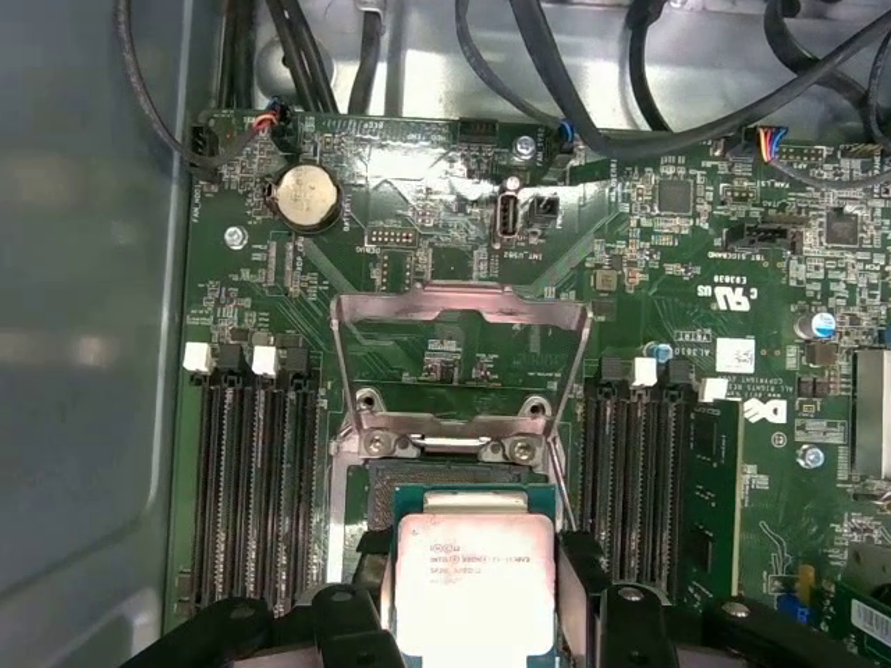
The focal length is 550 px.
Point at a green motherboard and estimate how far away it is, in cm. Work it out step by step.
Position in the image: (700, 263)
Opposite edges: (184, 369), (854, 385)
Span in the image = √((854 - 184)² + (385 - 369)²) = 670 px
True span ≈ 22.0 cm
Depth = focal length · true span / span in the image = 550 · 22.0 / 670 = 18.1 cm
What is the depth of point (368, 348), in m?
0.185
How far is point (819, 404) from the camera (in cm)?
18.6
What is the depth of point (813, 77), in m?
0.173
